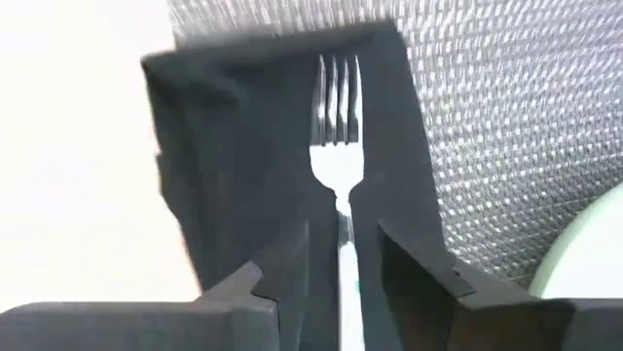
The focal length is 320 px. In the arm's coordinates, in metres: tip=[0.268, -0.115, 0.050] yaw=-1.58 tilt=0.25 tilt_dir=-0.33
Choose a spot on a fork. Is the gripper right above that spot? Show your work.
Fork: pixel (339, 167)
Spot straight below the gripper: (325, 204)
Gap right in the picture ≈ 0.007 m
Gap up in the picture ≈ 0.019 m
Picture right, in the arm's axes = (cos(yaw), sin(yaw)) = (cos(-1.58), sin(-1.58)) = (-0.009, -1.000)
Picture up, in the arm's axes = (-sin(yaw), cos(yaw)) = (1.000, -0.009)
Move = gap right * picture right + gap up * picture up = 0.007 * (-0.009, -1.000) + 0.019 * (1.000, -0.009) = (0.019, -0.007) m
Target = tip + move = (0.268, -0.115) + (0.019, -0.007) = (0.287, -0.122) m
Length of the move = sqrt(0.019^2 + (-0.007)^2) = 0.02025 m
Lined up (within 0.02 m)? 0.02025 >= 0.02, so no
